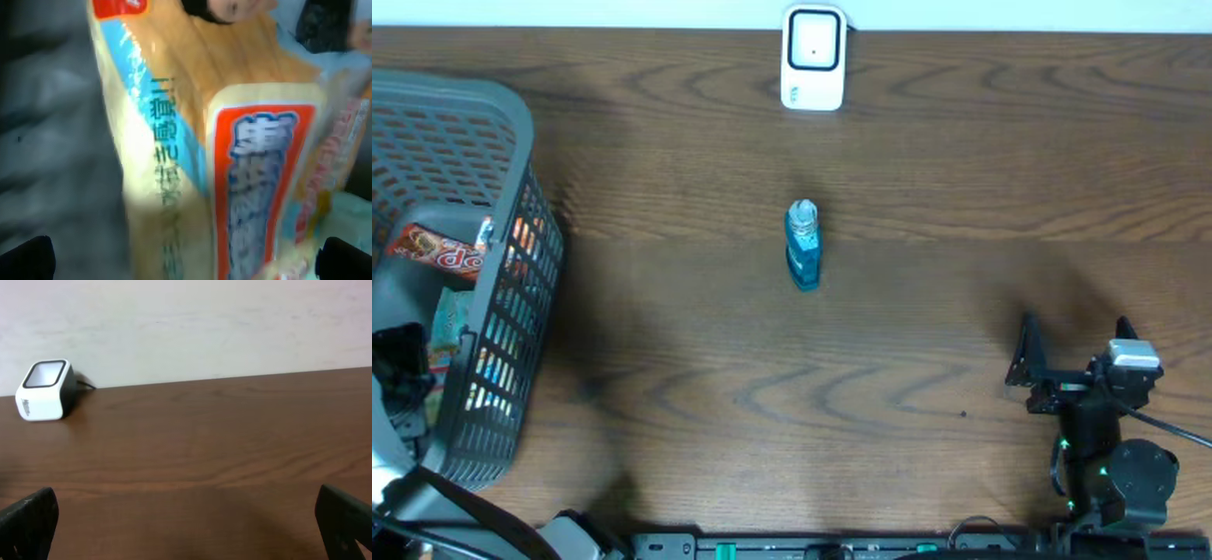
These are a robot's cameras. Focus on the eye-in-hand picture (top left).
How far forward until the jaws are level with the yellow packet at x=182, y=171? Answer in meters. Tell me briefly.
Looks like 0.007 m.
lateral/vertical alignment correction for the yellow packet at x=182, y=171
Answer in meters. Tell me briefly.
About 0.001 m to the right and 0.028 m up.
